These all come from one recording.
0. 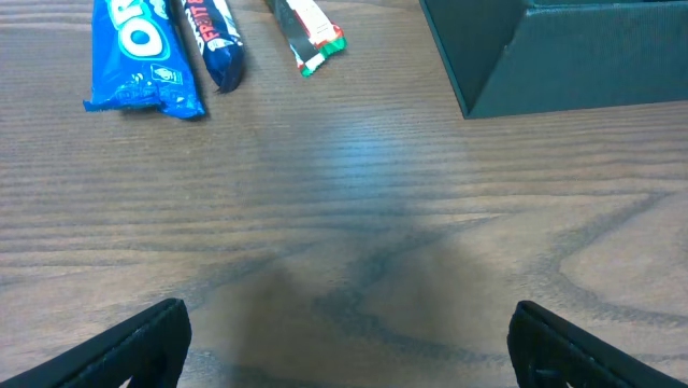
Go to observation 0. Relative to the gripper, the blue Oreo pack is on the left.
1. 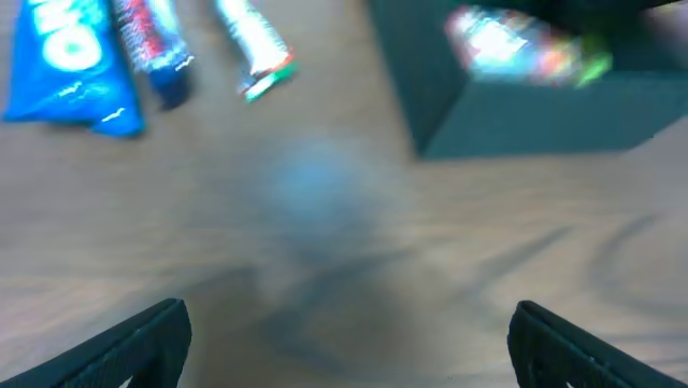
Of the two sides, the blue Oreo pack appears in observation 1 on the left.
